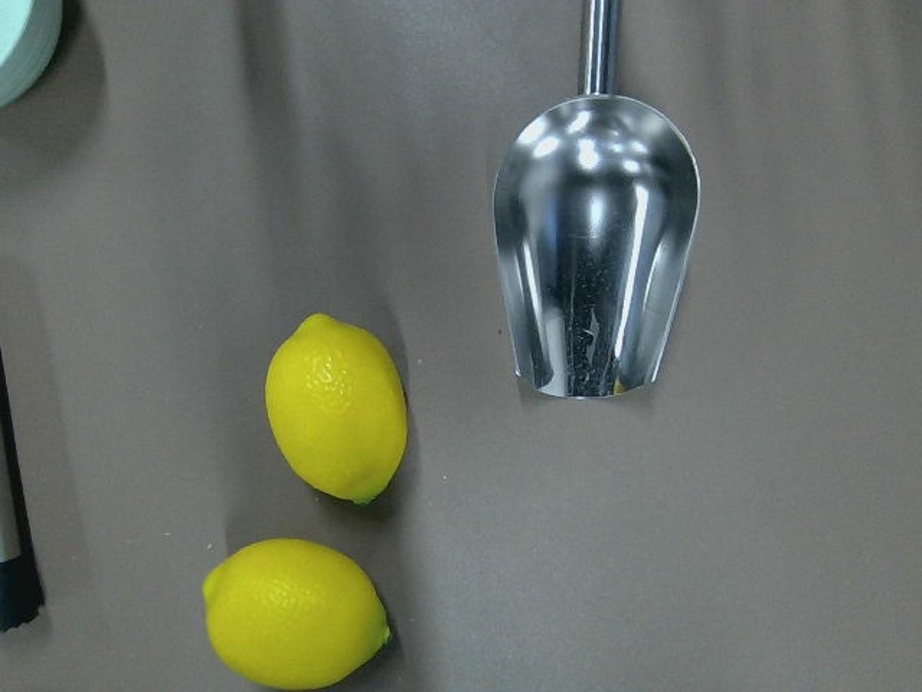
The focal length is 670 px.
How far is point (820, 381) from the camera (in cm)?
34.7
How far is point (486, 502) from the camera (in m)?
0.356
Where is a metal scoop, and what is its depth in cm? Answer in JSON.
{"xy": [597, 180], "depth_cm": 31.7}
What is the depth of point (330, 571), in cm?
31.8
